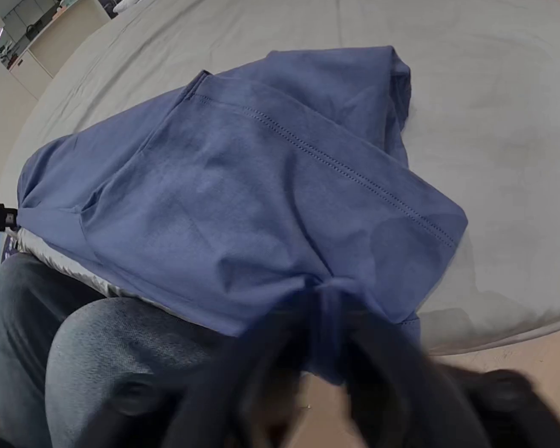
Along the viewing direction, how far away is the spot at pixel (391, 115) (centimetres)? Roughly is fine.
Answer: 13 centimetres
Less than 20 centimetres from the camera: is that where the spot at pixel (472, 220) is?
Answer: yes
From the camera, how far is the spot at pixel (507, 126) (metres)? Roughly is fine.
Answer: 0.11 metres
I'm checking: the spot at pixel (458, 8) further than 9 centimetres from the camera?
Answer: yes
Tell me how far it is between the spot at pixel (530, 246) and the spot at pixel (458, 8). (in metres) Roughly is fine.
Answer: 0.27 metres
